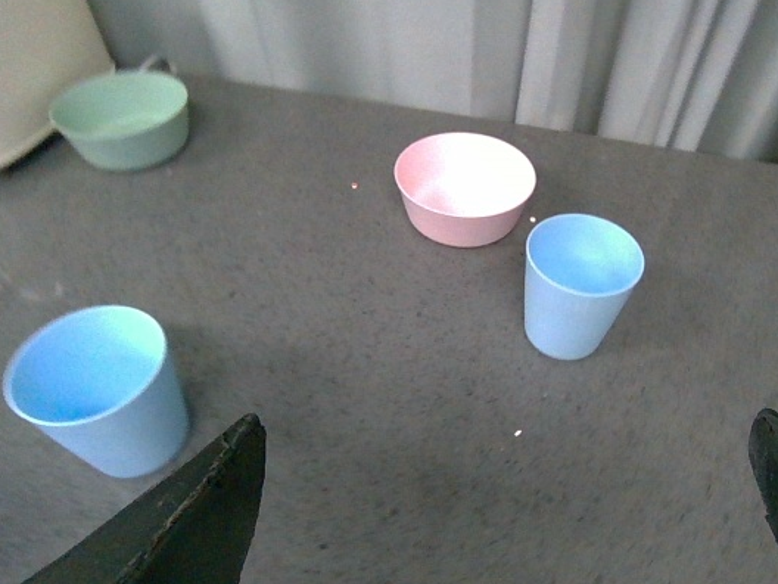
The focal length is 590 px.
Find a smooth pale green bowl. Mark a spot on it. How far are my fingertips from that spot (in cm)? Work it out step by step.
Where the fingertips would meet: at (503, 427), depth ≈ 10.0 cm
Smooth pale green bowl: at (124, 120), depth ≈ 58.6 cm
Ahead = object depth − fingertip depth = 58.6 − 10.0 = 48.6 cm
Right of the fingertips ≈ -34.3 cm
Down from the fingertips ≈ -20.0 cm
Distance = √(ahead² + right² + down²) = √(48.6² + (-34.3)² + (-20.0)²) = 62.8 cm
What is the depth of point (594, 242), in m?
0.407
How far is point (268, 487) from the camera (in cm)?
34.3
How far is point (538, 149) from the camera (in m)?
0.595
